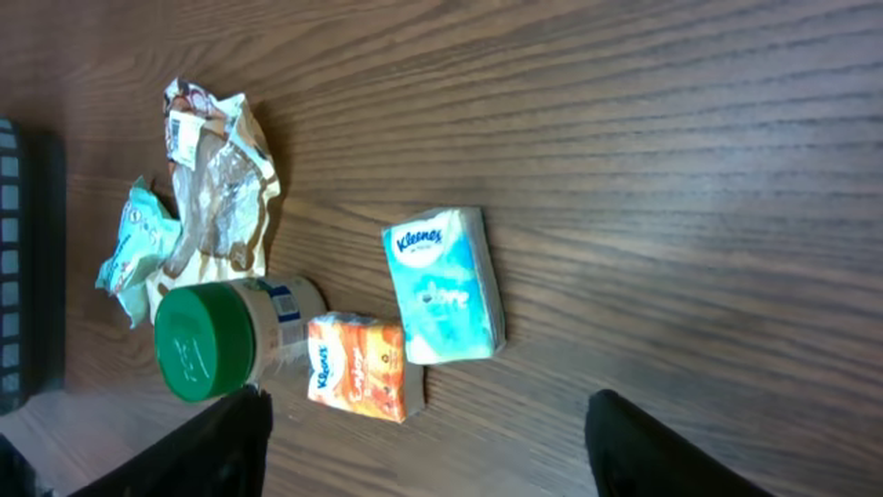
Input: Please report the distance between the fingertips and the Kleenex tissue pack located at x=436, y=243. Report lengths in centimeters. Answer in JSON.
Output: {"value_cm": 13.2}
